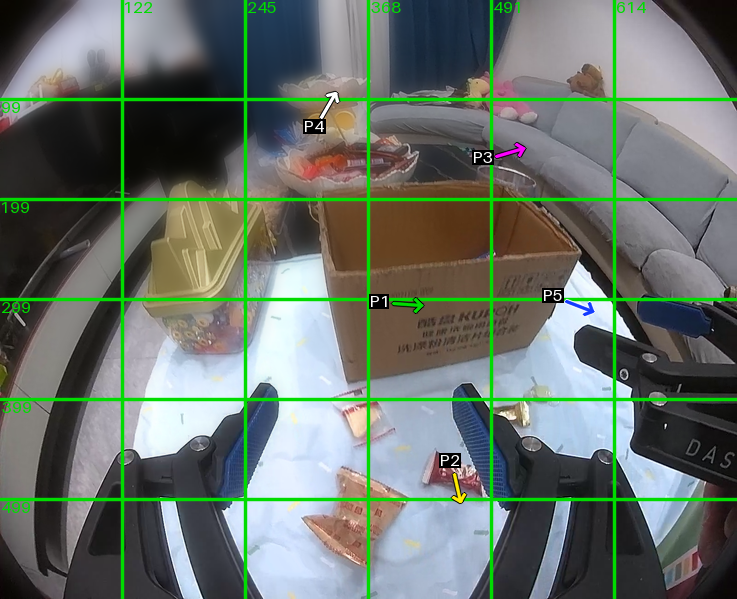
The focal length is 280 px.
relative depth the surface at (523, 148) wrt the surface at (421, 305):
912 millimeters.
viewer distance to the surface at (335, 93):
417 millimeters.
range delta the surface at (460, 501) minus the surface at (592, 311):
-137 millimeters.
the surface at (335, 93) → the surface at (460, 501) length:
641 millimeters.
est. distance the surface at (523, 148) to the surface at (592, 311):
1256 millimeters.
